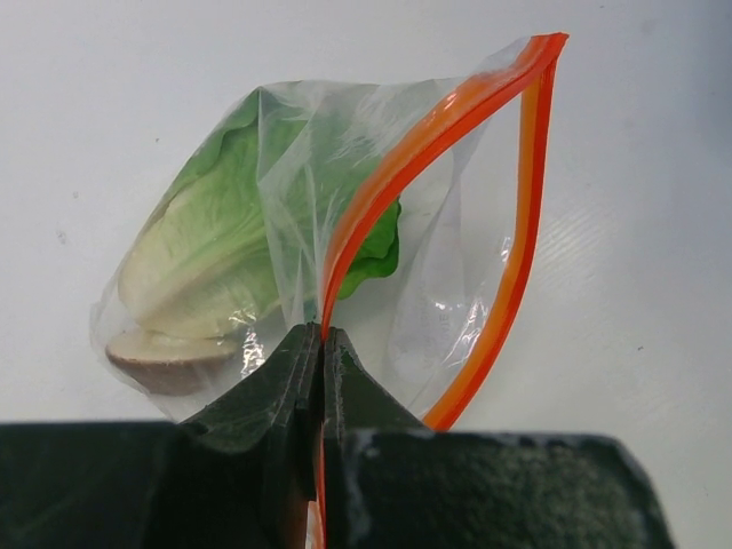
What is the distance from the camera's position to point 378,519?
30mm

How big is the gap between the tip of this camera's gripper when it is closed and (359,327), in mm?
191

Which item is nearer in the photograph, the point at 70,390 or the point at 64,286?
the point at 70,390

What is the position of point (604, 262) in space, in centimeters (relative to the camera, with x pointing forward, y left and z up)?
(36.1, -16.9, 0.8)

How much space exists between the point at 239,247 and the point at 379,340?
0.380 ft

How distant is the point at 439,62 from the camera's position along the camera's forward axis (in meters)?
0.421

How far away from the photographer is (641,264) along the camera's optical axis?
0.361 meters

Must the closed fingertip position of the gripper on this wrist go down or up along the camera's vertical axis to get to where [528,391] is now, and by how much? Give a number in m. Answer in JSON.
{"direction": "down", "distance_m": 0.058}

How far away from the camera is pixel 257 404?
0.086 meters

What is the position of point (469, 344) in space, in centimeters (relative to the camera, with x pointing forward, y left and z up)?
(33.2, -6.8, -4.7)

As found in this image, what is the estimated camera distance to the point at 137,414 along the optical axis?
0.315 metres

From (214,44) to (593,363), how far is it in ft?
1.290

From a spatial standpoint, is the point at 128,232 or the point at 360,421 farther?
the point at 128,232

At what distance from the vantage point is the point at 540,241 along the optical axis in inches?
14.37

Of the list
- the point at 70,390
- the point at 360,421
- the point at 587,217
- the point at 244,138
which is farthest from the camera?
the point at 587,217

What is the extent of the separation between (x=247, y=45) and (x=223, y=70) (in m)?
0.033

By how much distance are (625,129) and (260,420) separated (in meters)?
0.414

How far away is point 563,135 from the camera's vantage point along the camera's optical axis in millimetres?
398

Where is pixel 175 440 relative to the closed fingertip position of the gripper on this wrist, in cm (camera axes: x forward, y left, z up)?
(-11.3, 0.1, 0.6)

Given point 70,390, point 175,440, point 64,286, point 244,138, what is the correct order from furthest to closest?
1. point 64,286
2. point 70,390
3. point 244,138
4. point 175,440

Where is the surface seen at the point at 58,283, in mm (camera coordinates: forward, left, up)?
(345, 222, -6)

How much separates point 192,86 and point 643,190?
0.367 metres

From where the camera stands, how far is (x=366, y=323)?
34.0cm

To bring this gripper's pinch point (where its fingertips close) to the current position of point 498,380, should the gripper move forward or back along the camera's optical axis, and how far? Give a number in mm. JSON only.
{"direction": "forward", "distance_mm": 181}

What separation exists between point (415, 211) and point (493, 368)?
12.5cm

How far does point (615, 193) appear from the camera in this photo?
38.1 centimetres

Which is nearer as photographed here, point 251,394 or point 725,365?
point 251,394
